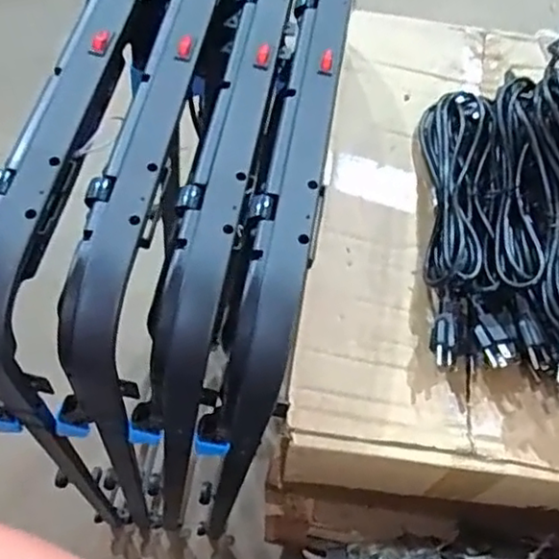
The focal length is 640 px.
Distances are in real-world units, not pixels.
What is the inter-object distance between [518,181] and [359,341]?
0.228 meters

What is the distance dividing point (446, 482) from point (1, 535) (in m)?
0.385

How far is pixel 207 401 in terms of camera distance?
0.568m

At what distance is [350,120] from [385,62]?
0.305 feet

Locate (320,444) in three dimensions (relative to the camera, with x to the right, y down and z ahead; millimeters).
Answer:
(36, 142, 544)

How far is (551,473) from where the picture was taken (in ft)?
1.762

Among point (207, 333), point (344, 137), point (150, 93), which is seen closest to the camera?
point (207, 333)

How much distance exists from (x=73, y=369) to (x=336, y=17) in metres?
0.378

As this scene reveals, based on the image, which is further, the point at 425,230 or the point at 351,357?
the point at 425,230

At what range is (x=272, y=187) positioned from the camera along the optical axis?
496 mm

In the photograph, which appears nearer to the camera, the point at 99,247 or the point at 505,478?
the point at 99,247

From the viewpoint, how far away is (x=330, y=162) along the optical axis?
2.197ft

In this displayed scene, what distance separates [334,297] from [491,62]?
368mm

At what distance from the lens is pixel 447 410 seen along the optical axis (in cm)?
57.4

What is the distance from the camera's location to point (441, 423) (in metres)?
0.566

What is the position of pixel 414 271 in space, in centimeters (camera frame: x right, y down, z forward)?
(13.8, -0.8, 64.8)

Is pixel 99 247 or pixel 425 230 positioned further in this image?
pixel 425 230

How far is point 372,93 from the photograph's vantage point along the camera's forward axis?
0.739m

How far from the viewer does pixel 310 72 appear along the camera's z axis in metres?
0.552

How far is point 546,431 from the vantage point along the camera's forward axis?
56.1 centimetres

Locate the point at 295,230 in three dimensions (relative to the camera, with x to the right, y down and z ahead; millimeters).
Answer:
(12, -35, 475)

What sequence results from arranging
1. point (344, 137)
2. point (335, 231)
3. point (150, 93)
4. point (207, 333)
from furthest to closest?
point (344, 137), point (335, 231), point (150, 93), point (207, 333)

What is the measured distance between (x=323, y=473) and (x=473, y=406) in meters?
0.162
